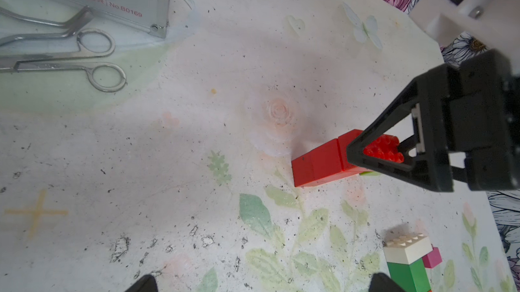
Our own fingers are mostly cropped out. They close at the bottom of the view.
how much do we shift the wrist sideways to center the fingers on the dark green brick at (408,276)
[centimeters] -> 19 cm right
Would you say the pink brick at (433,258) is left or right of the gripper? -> Right
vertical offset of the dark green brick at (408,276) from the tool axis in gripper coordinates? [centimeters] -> 17 cm down
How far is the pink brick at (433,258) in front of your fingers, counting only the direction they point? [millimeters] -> 158 mm
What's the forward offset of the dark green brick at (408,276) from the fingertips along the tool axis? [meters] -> 0.13 m
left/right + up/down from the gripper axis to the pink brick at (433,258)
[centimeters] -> 24 cm right / 17 cm down
